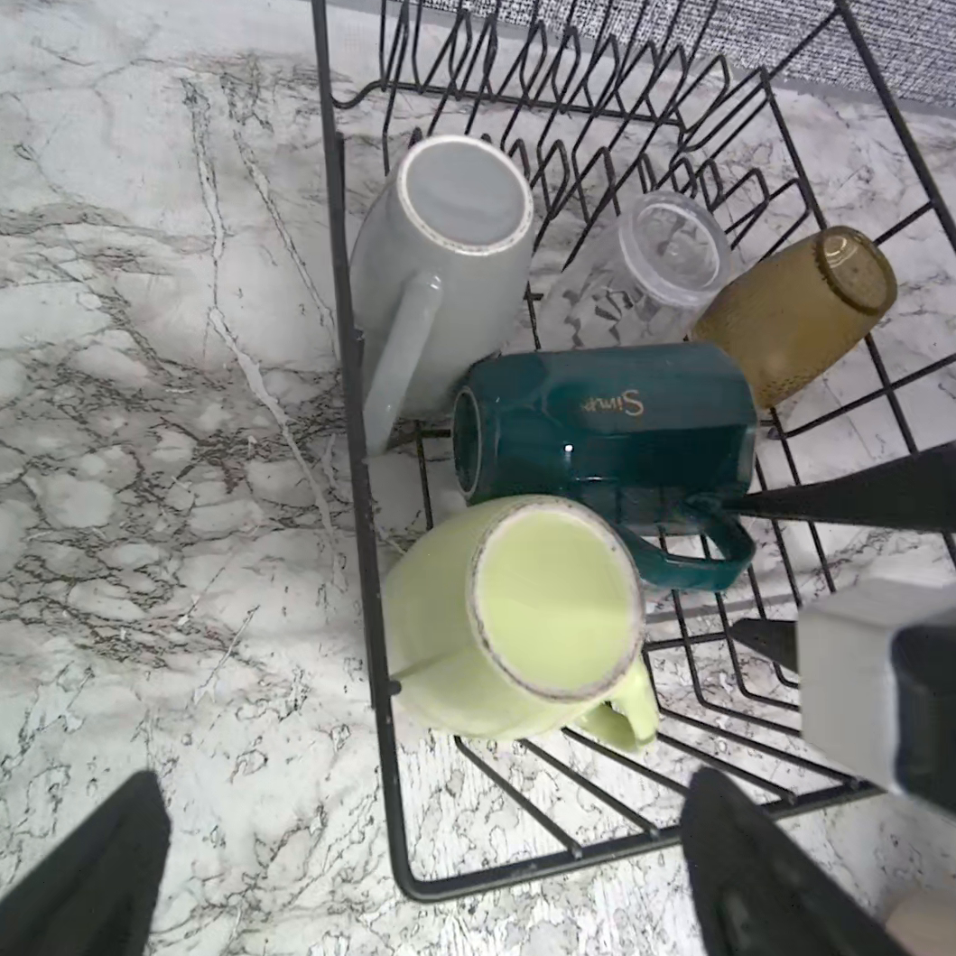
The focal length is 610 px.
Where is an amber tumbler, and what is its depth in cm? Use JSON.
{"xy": [812, 298], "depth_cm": 30.1}
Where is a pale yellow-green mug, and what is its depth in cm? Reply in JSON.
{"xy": [511, 640], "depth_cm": 16.1}
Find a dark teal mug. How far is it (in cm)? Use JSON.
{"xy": [625, 430], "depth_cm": 20.6}
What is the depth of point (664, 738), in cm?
29.6
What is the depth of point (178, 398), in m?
0.300
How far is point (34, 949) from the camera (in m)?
0.063
